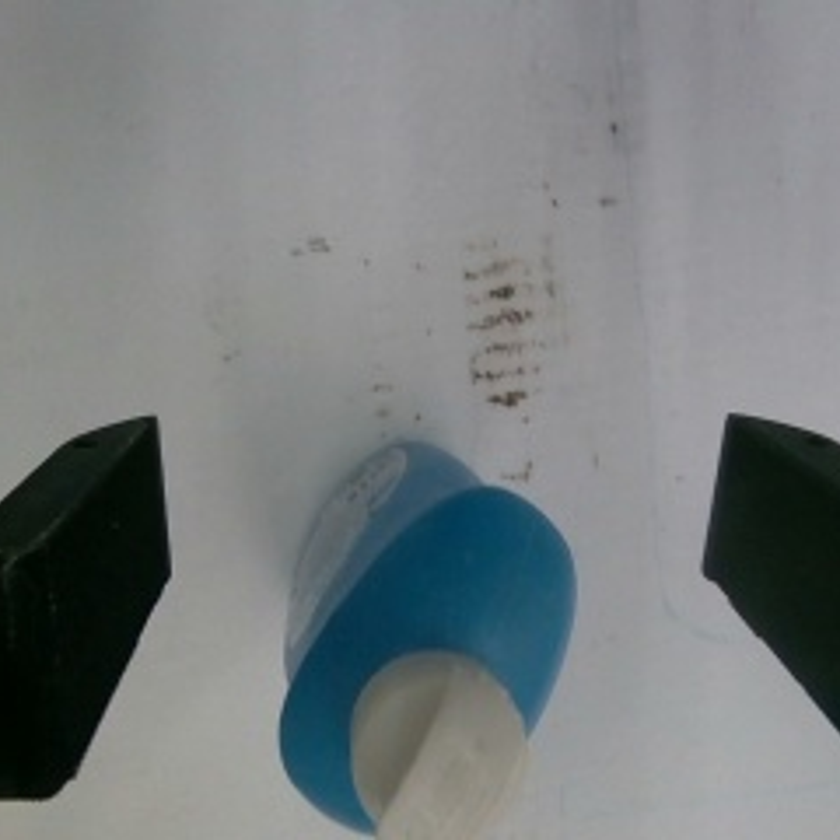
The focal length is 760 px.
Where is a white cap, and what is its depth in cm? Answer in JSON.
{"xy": [435, 719], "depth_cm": 13.3}
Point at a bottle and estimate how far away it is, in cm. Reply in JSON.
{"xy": [432, 593], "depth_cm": 16.1}
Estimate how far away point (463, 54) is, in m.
0.320
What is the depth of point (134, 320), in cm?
31.6
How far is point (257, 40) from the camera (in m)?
0.314
